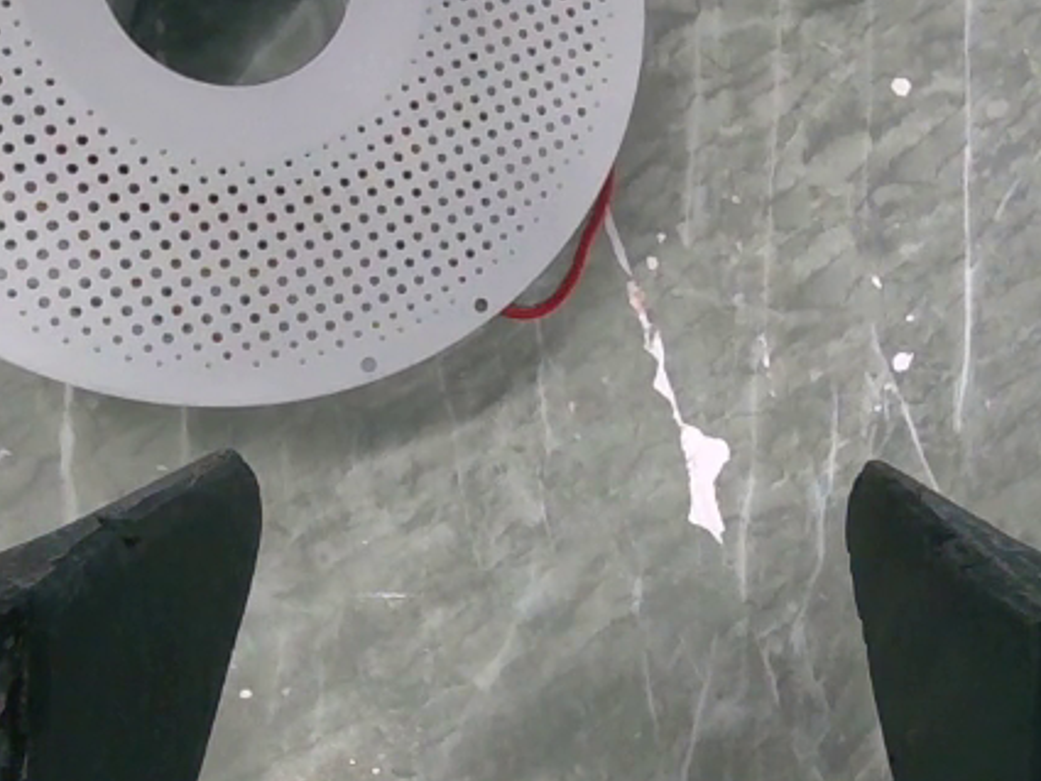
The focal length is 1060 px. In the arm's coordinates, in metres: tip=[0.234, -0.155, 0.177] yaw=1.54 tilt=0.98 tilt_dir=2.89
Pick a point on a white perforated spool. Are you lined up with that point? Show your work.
White perforated spool: at (194, 243)
Where the gripper would land, going straight down: (387, 438)
Gap right in the picture ≈ -0.052 m
Gap up in the picture ≈ 0.044 m
Picture right, in the arm's axes = (cos(yaw), sin(yaw)) = (cos(1.54), sin(1.54)) = (0.031, 1.000)
Picture up, in the arm's axes = (-sin(yaw), cos(yaw)) = (-1.000, 0.031)
Move = gap right · picture right + gap up · picture up = -0.052 · (0.031, 1.000) + 0.044 · (-1.000, 0.031) = (-0.046, -0.051) m
Target = tip + move = (0.234, -0.155) + (-0.046, -0.051) = (0.188, -0.206) m
Length of the move = √((-0.046)² + (-0.051)²) = 0.069 m
Lined up (within 0.02 m)? 0.069 ≥ 0.02, so no
